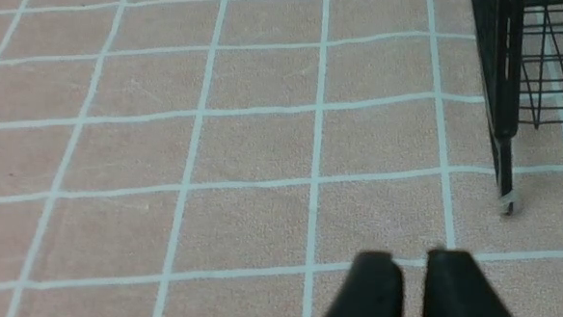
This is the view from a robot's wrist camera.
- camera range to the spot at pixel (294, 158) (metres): 0.333
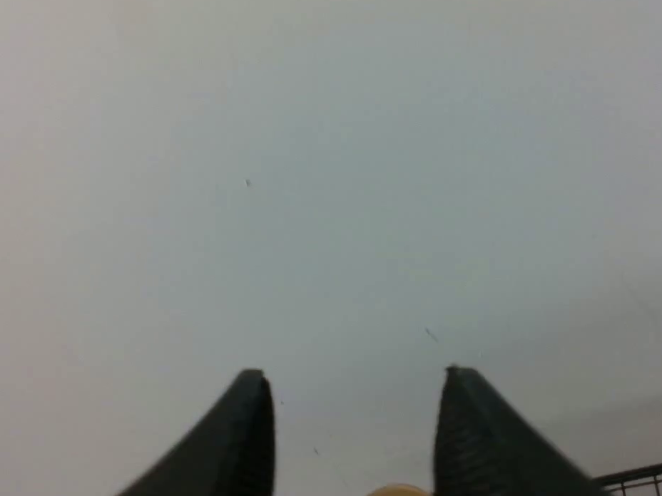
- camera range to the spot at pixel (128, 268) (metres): 0.352
